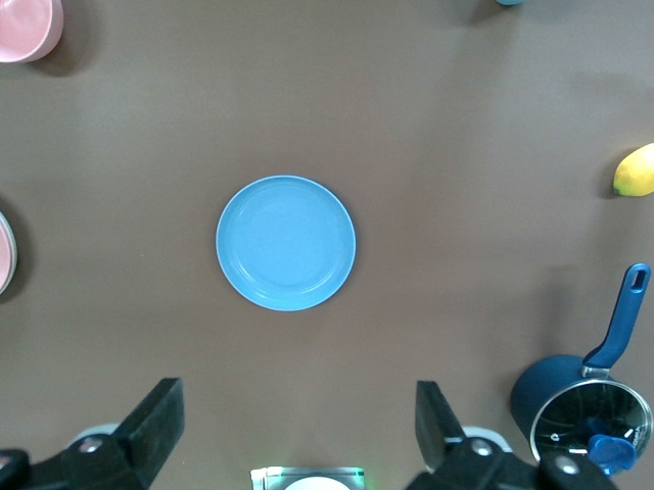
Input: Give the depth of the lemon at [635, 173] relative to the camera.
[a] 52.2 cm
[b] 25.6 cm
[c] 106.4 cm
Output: a
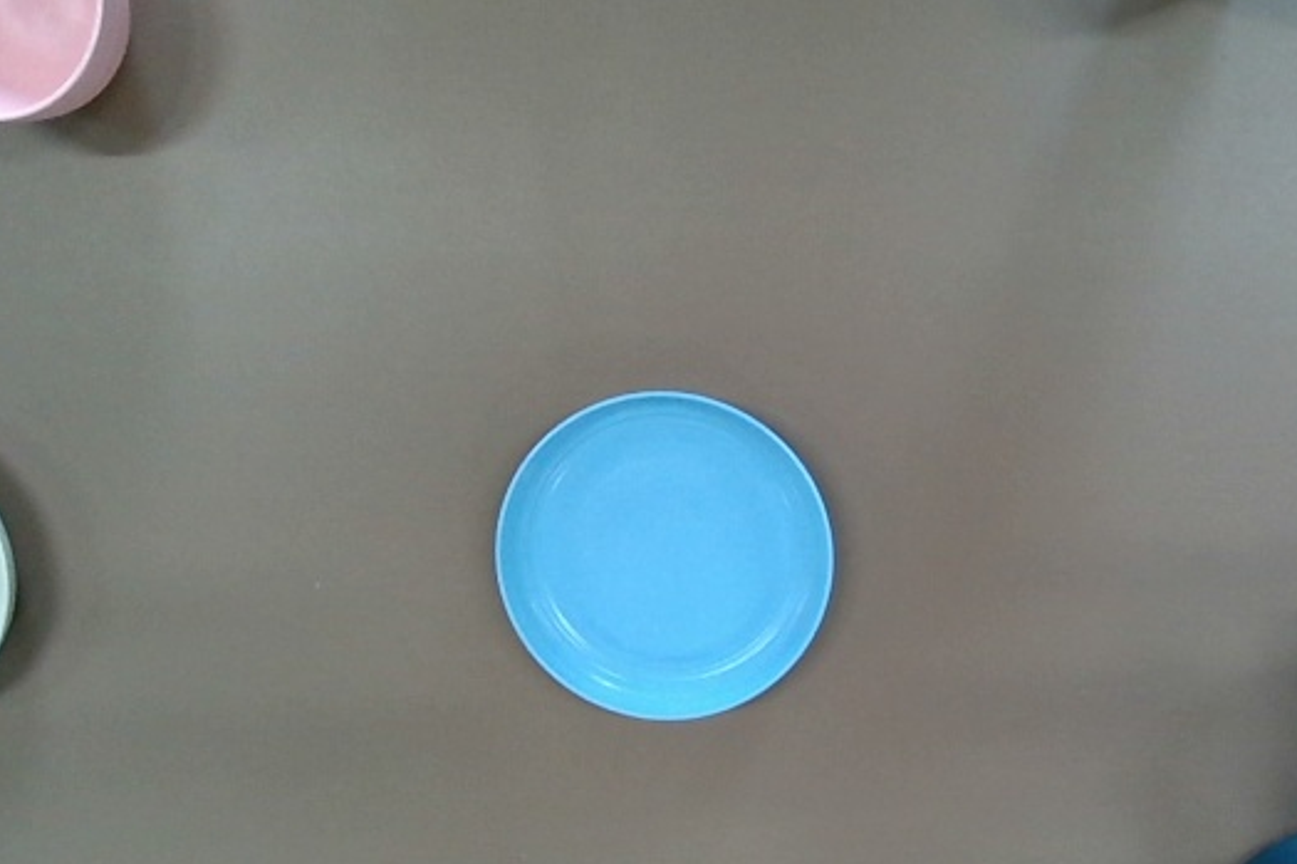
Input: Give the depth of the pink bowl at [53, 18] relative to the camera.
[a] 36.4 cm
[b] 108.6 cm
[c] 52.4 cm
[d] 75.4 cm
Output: c
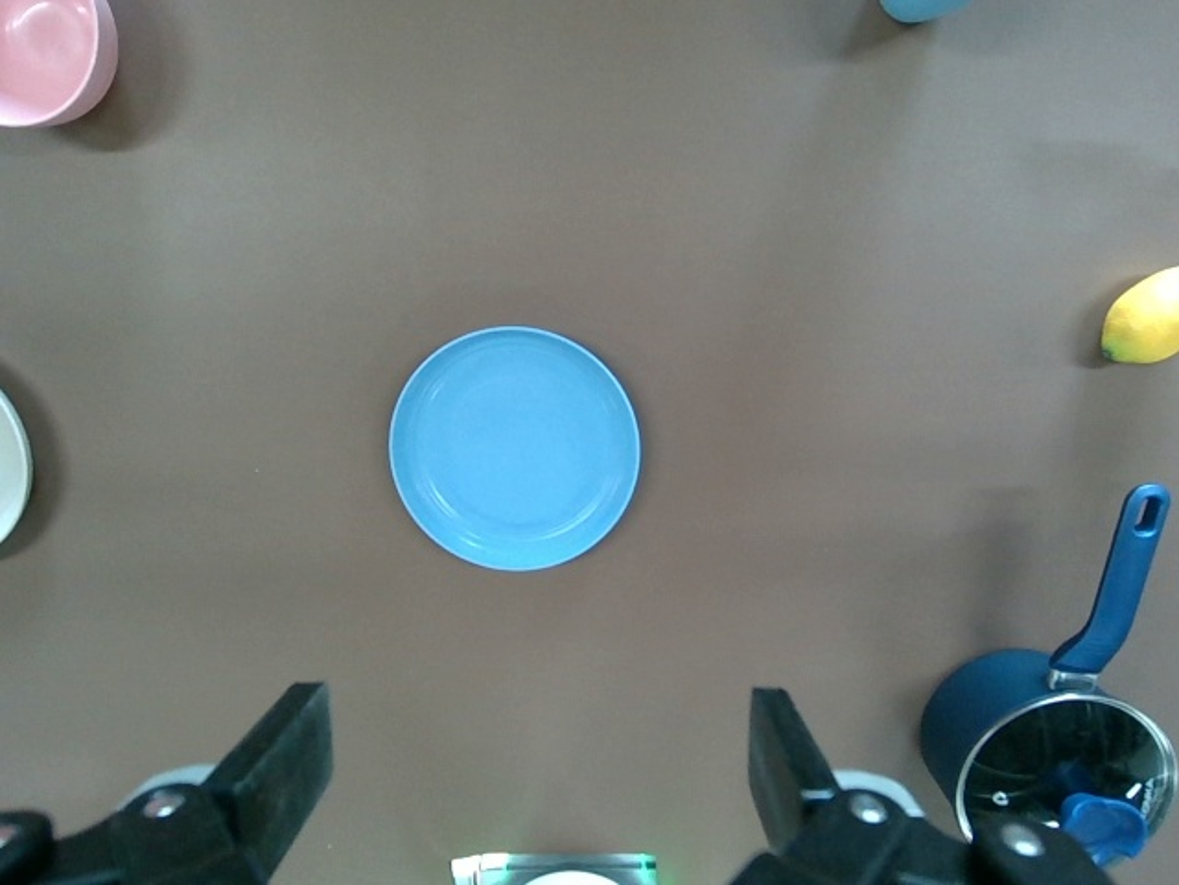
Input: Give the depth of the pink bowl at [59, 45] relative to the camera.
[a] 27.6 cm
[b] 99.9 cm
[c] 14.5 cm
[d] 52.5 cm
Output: d
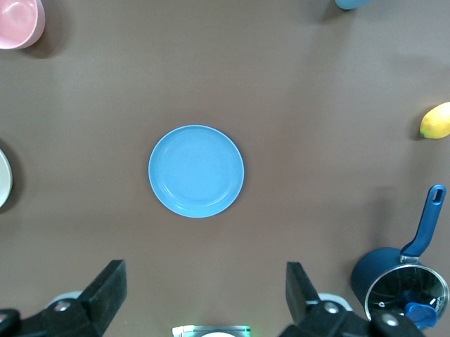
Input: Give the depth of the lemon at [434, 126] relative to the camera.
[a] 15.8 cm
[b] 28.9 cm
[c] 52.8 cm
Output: c
